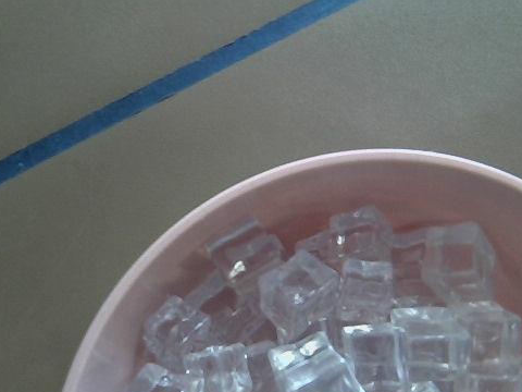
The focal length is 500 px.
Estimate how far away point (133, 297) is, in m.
0.158
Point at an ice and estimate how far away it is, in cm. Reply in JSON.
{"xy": [300, 289], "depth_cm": 19.4}
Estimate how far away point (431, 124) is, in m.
0.254
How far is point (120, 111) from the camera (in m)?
0.247
